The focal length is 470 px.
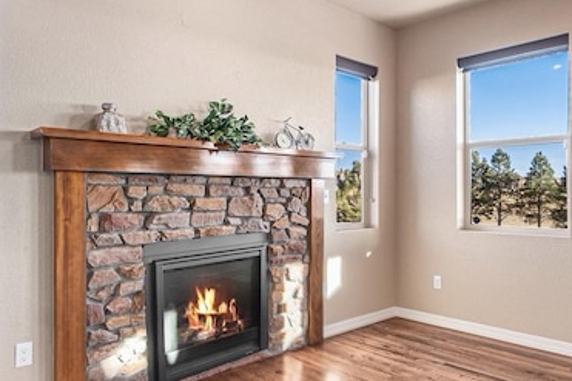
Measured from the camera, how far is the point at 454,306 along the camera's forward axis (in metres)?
4.22

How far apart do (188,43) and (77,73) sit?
77 cm

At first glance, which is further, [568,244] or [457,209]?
[457,209]

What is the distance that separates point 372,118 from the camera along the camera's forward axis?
179 inches

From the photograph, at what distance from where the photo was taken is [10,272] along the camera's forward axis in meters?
2.50

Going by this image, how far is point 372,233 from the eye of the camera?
14.6 ft

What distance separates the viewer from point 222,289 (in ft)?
11.0

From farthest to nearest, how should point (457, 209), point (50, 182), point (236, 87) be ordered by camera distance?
point (457, 209), point (236, 87), point (50, 182)

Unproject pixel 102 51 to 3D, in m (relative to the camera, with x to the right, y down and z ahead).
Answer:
(-1.08, -0.82, 2.80)

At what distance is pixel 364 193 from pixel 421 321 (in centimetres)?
133

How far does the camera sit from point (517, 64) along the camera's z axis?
391 centimetres

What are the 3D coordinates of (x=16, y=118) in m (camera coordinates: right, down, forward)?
(-1.40, -0.38, 2.51)

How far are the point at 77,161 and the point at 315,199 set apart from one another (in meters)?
1.88

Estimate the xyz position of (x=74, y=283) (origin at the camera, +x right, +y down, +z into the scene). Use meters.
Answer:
(-1.14, 0.50, 2.61)

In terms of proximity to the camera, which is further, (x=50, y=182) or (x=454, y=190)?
(x=454, y=190)

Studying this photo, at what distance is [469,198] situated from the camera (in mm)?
4245

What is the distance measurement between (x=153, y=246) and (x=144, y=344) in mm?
589

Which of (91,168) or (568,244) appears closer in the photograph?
(91,168)

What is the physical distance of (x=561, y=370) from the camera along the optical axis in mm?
3194

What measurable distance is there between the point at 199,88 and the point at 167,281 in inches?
51.4

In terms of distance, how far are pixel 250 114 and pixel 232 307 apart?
142 cm

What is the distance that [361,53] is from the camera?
435cm

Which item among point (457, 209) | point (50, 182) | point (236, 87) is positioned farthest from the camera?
point (457, 209)
